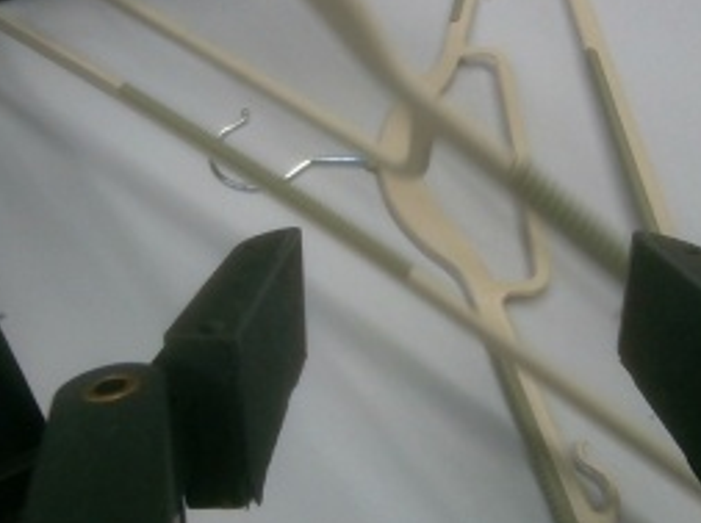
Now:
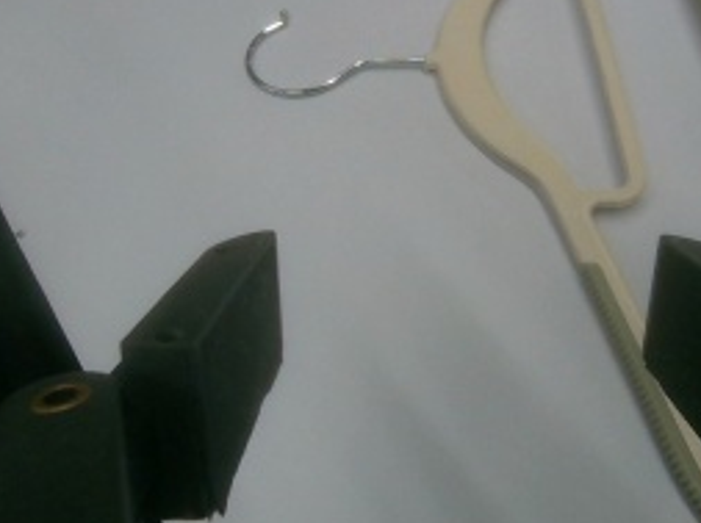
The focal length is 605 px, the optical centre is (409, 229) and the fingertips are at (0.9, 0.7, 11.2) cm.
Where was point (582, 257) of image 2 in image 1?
[493, 342]
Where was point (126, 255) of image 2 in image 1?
[96, 334]
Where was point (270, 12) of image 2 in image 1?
[233, 110]
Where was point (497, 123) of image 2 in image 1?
[427, 218]
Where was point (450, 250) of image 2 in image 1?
[382, 335]
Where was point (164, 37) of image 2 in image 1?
[136, 130]
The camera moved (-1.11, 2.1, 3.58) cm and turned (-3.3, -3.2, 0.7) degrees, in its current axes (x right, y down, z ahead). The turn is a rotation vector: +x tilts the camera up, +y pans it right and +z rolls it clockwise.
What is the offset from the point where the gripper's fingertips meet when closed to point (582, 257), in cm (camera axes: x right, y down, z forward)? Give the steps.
Match in image 1: (493, 342)
Lens distortion: small
With the camera's turn undone = (493, 342) rotated by (3.3, 3.2, -0.7) degrees = (528, 306)
Parallax in x = 528 - 582 = -54 px
Pixels from centre = 528 - 409 = 119 px
Depth = (focal length × move right - pixels from centre × move ahead) / parallax = (605 × (-1.11) - 119 × 3.58) / (-54) = (-671.55 - 426.02) / (-54) = -1097.57 / (-54) = 20.3 cm
Right of the camera = (x - centre x) × depth / focal length = (582 - 409) × 20.3 / 605 = 5.8 cm
Down from the camera = (y - centre y) × depth / focal length = (257 - 229) × 20.3 / 605 = 0.9 cm
From the fingertips = (right, down, depth) - fingertips = (5.8, 0.9, 20.3) - (0.9, 0.7, 11.2) = (4.9, 0.2, 9.1) cm
Between the fingers? no
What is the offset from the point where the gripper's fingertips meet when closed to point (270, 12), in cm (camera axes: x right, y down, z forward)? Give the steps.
Match in image 1: (233, 110)
Lens distortion: small
With the camera's turn undone = (233, 110) rotated by (3.3, 3.2, -0.7) degrees = (265, 77)
Parallax in y = 77 - 12 = 65 px
Pixels from centre = 77 - 229 = -152 px
Depth = (focal length × move down - pixels from centre × move ahead) / parallax = (605 × 2.1 - (-152) × 3.58) / 65 = (1270.5 - (-544.16)) / 65 = 1814.66 / 65 = 27.9 cm
Right of the camera = (x - centre x) × depth / focal length = (270 - 409) × 27.9 / 605 = -6.4 cm
Down from the camera = (y - centre y) × depth / focal length = (12 - 229) × 27.9 / 605 = -10.0 cm
From the fingertips = (right, down, depth) - fingertips = (-6.4, -10.0, 27.9) - (0.9, 0.7, 11.2) = (-7.3, -10.7, 16.7) cm
Between the fingers? no
